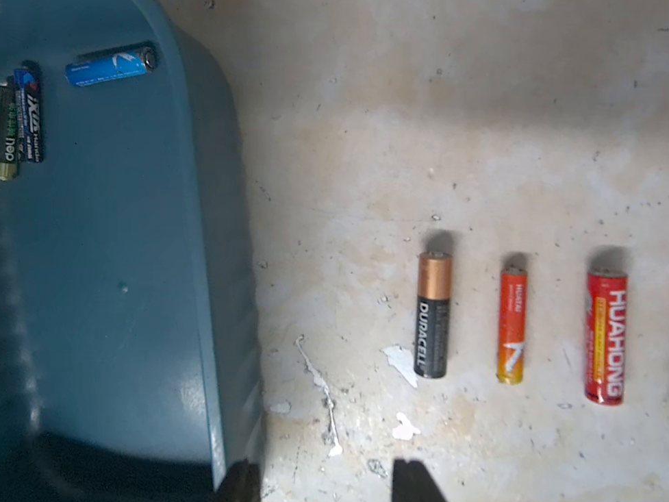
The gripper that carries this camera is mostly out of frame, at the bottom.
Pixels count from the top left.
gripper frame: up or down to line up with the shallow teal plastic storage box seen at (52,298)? Down.
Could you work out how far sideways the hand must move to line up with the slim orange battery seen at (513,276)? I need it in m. Right 0.077 m.
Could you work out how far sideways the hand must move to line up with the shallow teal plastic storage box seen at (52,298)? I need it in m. Left 0.139 m.
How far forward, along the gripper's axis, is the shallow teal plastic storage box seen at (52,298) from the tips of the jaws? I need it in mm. 139 mm.
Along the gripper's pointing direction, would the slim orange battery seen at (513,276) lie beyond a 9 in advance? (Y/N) N.
